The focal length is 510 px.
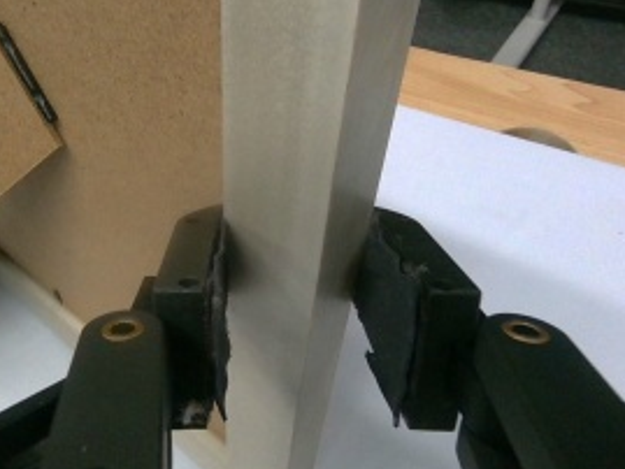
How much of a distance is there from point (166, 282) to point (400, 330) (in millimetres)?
39

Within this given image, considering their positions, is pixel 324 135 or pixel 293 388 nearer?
pixel 324 135

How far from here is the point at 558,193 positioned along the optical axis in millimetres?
270

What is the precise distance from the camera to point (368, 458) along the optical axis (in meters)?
0.187

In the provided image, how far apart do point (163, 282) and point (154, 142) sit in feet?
0.207

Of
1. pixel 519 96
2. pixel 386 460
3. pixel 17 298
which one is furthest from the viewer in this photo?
pixel 519 96

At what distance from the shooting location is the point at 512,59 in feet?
4.564

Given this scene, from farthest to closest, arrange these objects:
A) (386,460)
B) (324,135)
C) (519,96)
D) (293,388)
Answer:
(519,96) > (386,460) > (293,388) > (324,135)

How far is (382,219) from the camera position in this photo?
10.0 centimetres

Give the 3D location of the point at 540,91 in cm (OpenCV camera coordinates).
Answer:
(14.9, -9.5, 35.5)

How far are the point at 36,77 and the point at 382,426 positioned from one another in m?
0.174

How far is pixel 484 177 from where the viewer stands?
27.9 cm

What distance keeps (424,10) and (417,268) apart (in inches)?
68.03

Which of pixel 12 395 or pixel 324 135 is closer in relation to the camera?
pixel 324 135

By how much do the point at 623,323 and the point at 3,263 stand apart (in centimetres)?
28.0

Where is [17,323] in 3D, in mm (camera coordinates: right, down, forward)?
(-140, 43, 223)

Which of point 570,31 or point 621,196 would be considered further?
point 570,31

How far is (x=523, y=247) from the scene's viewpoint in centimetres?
24.9

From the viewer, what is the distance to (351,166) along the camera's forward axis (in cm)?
8.1

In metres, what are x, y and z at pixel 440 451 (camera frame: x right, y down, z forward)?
(0.045, 0.078, 0.190)

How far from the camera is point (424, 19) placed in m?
1.592

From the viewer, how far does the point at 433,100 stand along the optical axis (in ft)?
1.159

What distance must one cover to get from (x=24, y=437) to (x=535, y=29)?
65.43 inches
